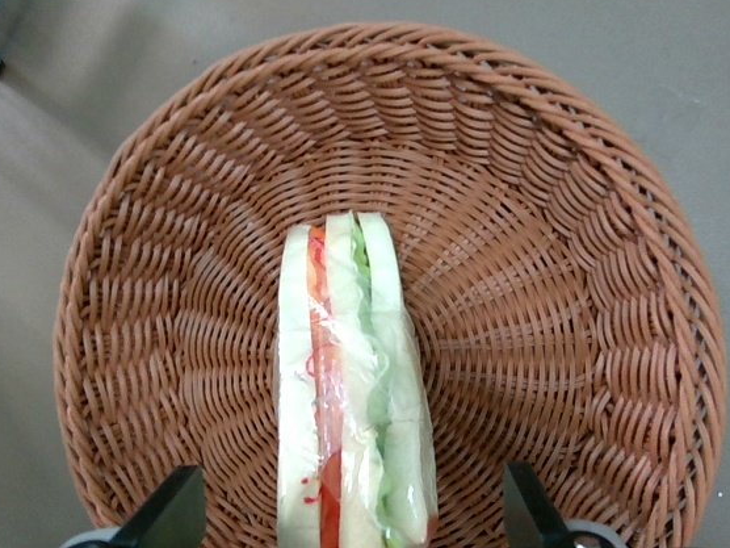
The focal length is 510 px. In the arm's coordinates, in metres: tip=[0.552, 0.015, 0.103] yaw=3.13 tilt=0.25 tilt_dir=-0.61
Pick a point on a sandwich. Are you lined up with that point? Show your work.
Sandwich: at (352, 409)
Spot straight below the gripper: (350, 446)
Offset right in the image ≈ -0.001 m
Offset up in the image ≈ 0.010 m
Image right, in the arm's axes = (cos(yaw), sin(yaw)) = (cos(3.13), sin(3.13)) = (-1.000, 0.012)
Image up, in the arm's axes = (-sin(yaw), cos(yaw)) = (-0.012, -1.000)
Move = offset right × image right + offset up × image up = -0.001 × (-1.000, 0.012) + 0.010 × (-0.012, -1.000) = (0.001, -0.010) m
Target = tip + move = (0.552, 0.015) + (0.001, -0.010) = (0.553, 0.005) m
Length of the move = √(0.001² + (-0.010)²) = 0.010 m
Lined up (within 0.02 m)? 0.010 < 0.02, so yes
